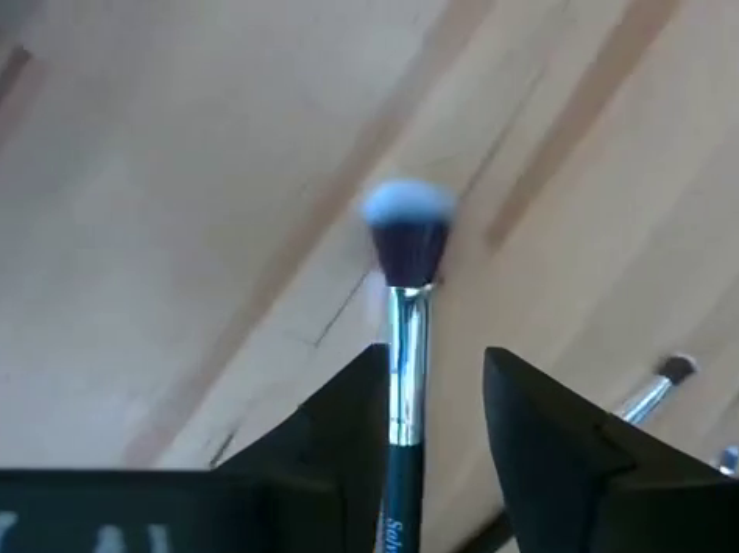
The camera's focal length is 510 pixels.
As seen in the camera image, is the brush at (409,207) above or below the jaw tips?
Above

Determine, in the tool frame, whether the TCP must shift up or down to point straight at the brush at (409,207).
Up

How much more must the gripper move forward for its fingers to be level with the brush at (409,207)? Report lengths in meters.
0.022 m

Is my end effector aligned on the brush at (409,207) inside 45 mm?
Yes

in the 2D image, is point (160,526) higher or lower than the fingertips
Lower

